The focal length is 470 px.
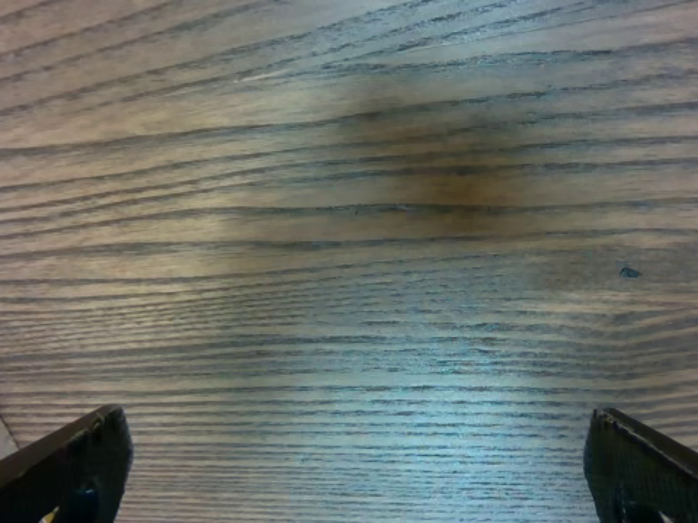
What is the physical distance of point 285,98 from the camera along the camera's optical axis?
122 mm

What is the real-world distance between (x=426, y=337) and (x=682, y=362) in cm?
6.8

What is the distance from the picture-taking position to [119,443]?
92 mm

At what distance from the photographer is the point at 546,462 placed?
139mm

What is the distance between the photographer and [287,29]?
0.117m

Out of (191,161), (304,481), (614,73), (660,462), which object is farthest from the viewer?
(304,481)

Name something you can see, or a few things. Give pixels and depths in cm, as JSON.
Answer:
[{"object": "table", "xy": [374, 218], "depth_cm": 12.7}]

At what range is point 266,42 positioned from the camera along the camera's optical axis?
0.119m

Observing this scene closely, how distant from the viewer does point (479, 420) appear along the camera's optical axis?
0.455 ft

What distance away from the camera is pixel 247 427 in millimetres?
153

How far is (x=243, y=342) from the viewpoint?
5.68 inches

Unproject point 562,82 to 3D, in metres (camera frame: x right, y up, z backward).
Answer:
(0.050, 0.042, -0.110)

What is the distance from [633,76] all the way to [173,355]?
5.82 inches

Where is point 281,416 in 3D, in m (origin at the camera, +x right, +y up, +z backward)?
(-0.021, -0.049, -0.150)

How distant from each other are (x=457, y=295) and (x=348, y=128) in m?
0.053

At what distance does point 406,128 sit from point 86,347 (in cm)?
12.3

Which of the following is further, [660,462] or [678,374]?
[678,374]

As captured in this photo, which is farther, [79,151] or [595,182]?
[79,151]
